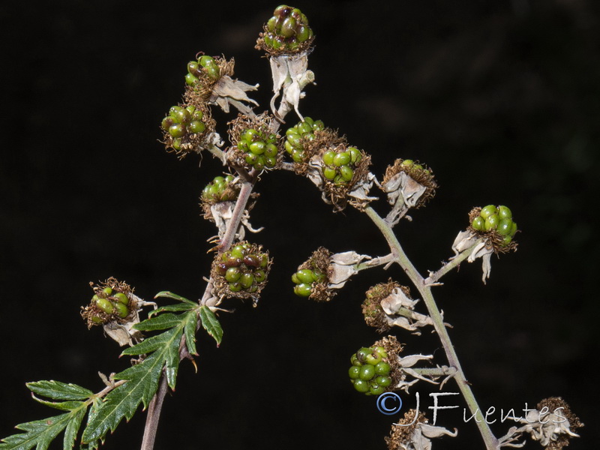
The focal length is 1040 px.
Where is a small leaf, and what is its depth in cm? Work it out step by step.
Position in the image: (59, 390)
Edges: (26, 385), (93, 394)
Span in pixels = sqrt((93 - 26)^2 + (394 - 385)^2) = 68 px
Real span: about 1.2 cm
Distance = focal length * real span / span in pixels = 1040 * 1.2 / 68 = 18.4 cm
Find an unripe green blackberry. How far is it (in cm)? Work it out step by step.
Position in the image: (241, 271)
Edges: (215, 289), (267, 252)
Span in pixels = sqrt((267 - 215)^2 + (289 - 252)^2) = 64 px
Real span: about 1.1 cm
Distance = focal length * real span / span in pixels = 1040 * 1.1 / 64 = 17.9 cm
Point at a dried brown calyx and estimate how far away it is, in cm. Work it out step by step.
Position in the image: (407, 187)
Edges: (389, 222), (419, 163)
Span in pixels = sqrt((419 - 389)^2 + (222 - 163)^2) = 66 px
Real span: about 1.2 cm
Distance = focal length * real span / span in pixels = 1040 * 1.2 / 66 = 18.9 cm
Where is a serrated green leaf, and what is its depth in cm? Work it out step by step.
Position in the image: (124, 398)
Edges: (83, 442), (168, 331)
Span in pixels = sqrt((168 - 83)^2 + (442 - 331)^2) = 140 px
Real span: about 2.3 cm
Distance = focal length * real span / span in pixels = 1040 * 2.3 / 140 = 17.1 cm
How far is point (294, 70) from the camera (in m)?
0.182
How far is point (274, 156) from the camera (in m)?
0.176
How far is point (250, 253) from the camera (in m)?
0.177
